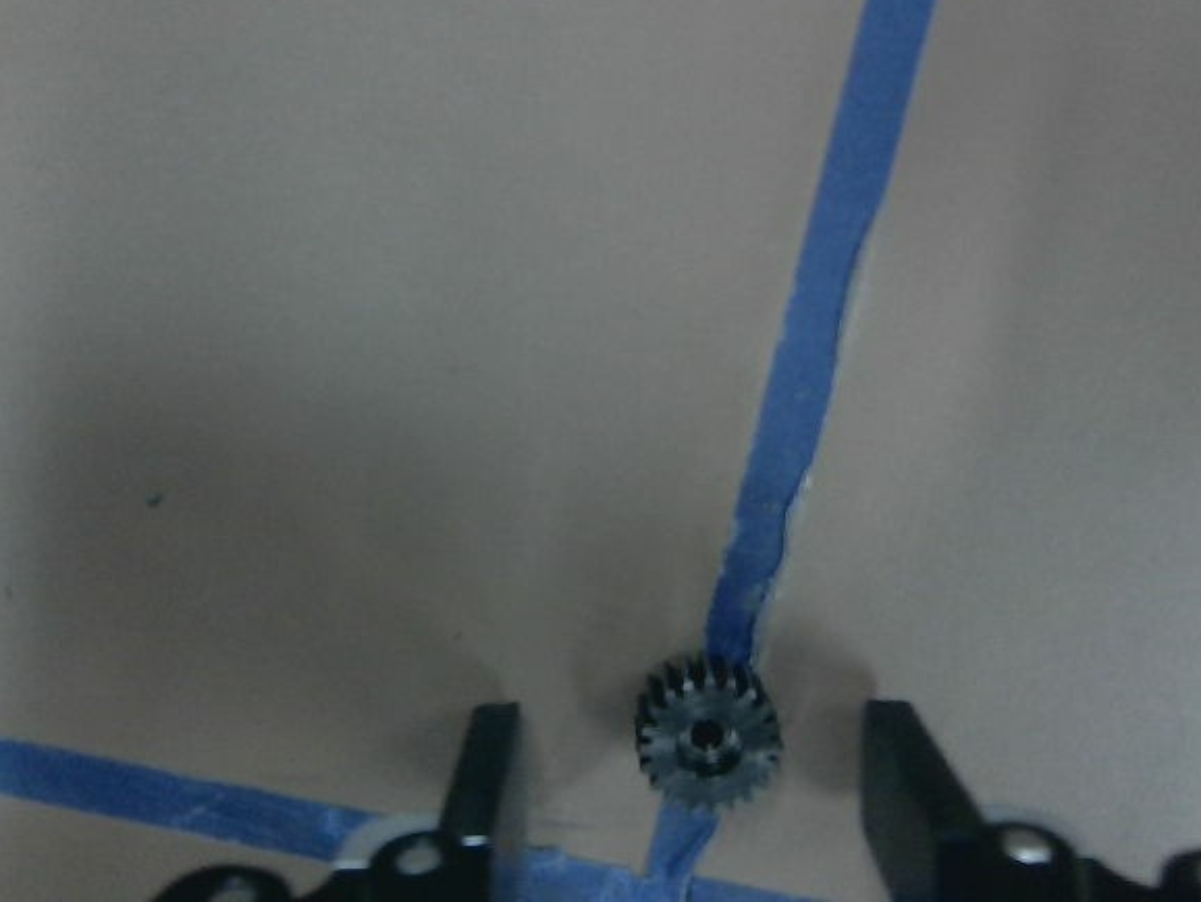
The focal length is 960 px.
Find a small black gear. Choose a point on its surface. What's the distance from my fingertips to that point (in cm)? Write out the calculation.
Where the fingertips would meet: at (691, 752), depth: about 16.0 cm
Small black gear: at (705, 726), depth: about 14.9 cm
Ahead = object depth - fingertip depth = 14.9 - 16.0 = -1.1 cm
Right of the fingertips: about 0.1 cm
Down from the fingertips: about -0.8 cm
Distance = sqrt(ahead^2 + right^2 + down^2) = sqrt((-1.1)^2 + 0.1^2 + (-0.8)^2) = 1.4 cm
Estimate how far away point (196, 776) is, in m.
0.156
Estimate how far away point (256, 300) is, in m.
0.145
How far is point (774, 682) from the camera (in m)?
0.155
